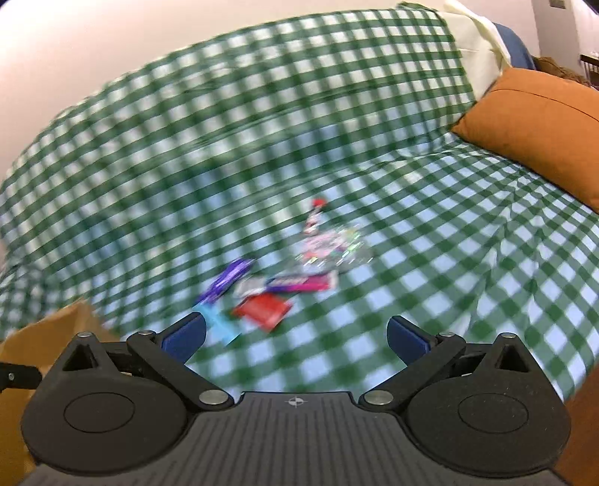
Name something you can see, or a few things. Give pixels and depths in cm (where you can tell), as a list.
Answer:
- orange cushion (535, 127)
- green-and-white checked cloth (412, 284): 38.1 cm

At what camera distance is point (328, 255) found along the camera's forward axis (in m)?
0.474

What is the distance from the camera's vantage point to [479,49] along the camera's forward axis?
0.601 m

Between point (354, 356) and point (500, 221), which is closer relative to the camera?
point (354, 356)

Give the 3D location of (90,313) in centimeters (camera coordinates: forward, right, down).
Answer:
(33.8, -31.8, 9.6)

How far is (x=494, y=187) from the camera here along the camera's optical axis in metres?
0.491

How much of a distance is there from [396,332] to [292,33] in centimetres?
68.3

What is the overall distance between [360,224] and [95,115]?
2.118 ft

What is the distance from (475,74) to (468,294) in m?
0.772

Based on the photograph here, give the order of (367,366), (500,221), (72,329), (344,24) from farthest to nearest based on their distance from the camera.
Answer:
(344,24) → (500,221) → (72,329) → (367,366)

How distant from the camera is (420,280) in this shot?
381 mm

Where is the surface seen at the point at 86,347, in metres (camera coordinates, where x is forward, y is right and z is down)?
(0.070, -0.071, 0.033)

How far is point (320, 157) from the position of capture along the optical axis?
2.091ft

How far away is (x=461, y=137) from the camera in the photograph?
67.4cm

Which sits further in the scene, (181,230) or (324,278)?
(181,230)

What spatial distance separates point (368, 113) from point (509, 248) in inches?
17.86

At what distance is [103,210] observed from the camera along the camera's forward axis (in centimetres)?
54.8

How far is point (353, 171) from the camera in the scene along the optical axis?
2.118 ft
